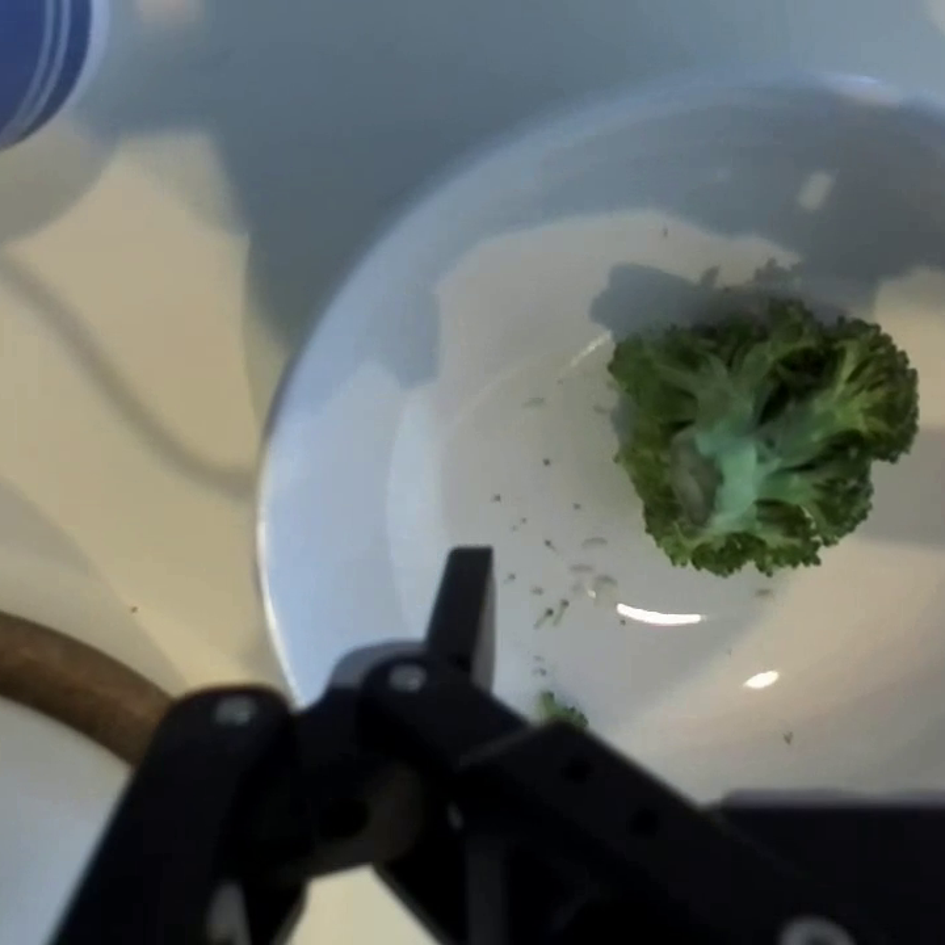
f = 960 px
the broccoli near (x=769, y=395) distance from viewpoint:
20 cm
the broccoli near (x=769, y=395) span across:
6 cm
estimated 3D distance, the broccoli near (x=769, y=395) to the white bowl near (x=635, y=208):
5 cm
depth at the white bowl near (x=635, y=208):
20 cm
